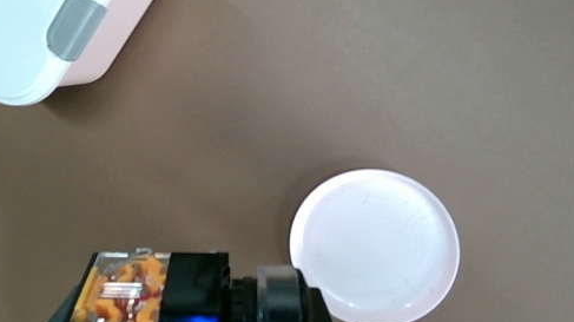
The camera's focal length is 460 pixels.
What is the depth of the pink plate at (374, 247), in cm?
51.2
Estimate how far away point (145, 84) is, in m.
0.592
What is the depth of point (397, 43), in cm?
50.4
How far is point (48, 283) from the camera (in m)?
0.666
